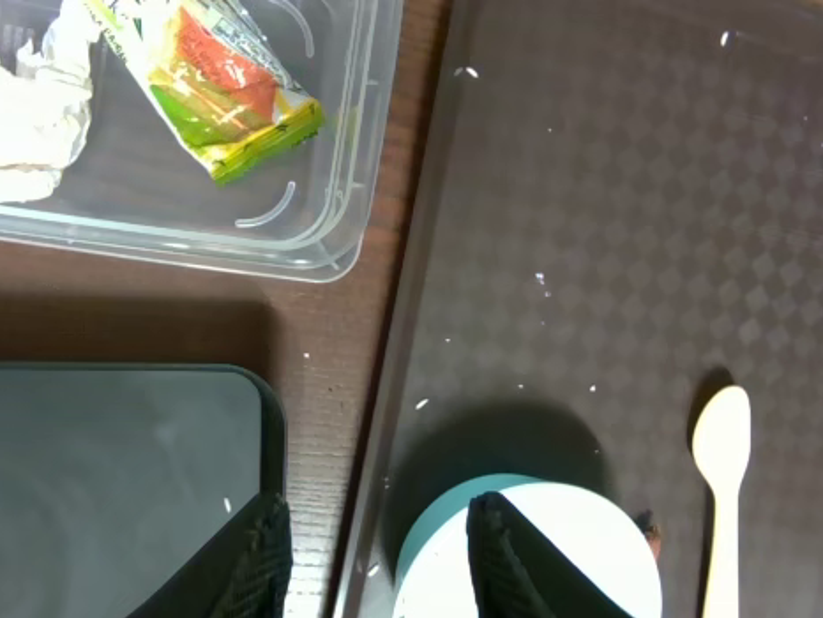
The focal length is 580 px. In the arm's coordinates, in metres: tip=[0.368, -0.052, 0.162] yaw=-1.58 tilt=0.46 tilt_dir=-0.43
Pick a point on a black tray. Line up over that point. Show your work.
Black tray: pixel (675, 228)
Where the gripper would land: (297, 376)
Error right in the picture ~ 0.190 m
Error up in the picture ~ 0.074 m
Picture right, in the arm's axes = (cos(yaw), sin(yaw)) = (cos(-1.58), sin(-1.58)) = (-0.009, -1.000)
Picture up, in the arm's axes = (-sin(yaw), cos(yaw)) = (1.000, -0.009)
Move = error right * picture right + error up * picture up = 0.190 * (-0.009, -1.000) + 0.074 * (1.000, -0.009) = (0.072, -0.191) m
New position = tip + move = (0.368, -0.052) + (0.072, -0.191) = (0.440, -0.243) m
Length of the move = sqrt(0.072**2 + (-0.191)**2) = 0.204 m
Already lined up (within 0.02 m)? 0.204 >= 0.02, so no
